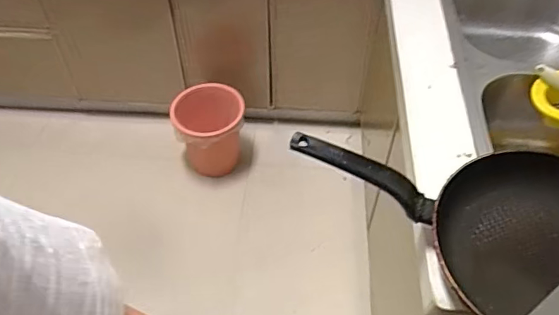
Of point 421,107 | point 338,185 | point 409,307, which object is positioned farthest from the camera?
point 338,185

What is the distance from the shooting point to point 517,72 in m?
0.849

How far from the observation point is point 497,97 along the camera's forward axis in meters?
0.863

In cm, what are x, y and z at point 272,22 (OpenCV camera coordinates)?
(-2.1, -42.8, 152.1)

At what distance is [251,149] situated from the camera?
5.613 ft

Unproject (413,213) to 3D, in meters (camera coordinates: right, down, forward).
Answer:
(0.161, 0.067, 0.575)

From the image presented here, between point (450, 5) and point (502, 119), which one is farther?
point (450, 5)

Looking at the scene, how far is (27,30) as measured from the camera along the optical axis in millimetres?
1570

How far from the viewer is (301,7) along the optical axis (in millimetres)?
1457

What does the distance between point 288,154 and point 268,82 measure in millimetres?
269

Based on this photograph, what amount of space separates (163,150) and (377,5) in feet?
2.965

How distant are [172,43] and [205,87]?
0.644 ft

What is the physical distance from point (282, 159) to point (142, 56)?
0.609 m

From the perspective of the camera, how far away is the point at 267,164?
1775 millimetres

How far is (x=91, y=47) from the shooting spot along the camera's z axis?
63.81 inches

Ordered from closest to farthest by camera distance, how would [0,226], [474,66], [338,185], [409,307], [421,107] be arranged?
1. [0,226]
2. [421,107]
3. [474,66]
4. [409,307]
5. [338,185]

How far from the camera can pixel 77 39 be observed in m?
1.606

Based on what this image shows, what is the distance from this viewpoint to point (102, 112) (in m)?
1.840

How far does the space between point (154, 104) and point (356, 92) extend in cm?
73.5

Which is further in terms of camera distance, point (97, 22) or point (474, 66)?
point (97, 22)

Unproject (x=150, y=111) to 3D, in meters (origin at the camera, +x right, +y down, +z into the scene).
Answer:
(-0.485, -0.174, 1.805)

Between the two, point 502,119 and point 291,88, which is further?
point 291,88

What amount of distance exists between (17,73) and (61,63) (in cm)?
18.4
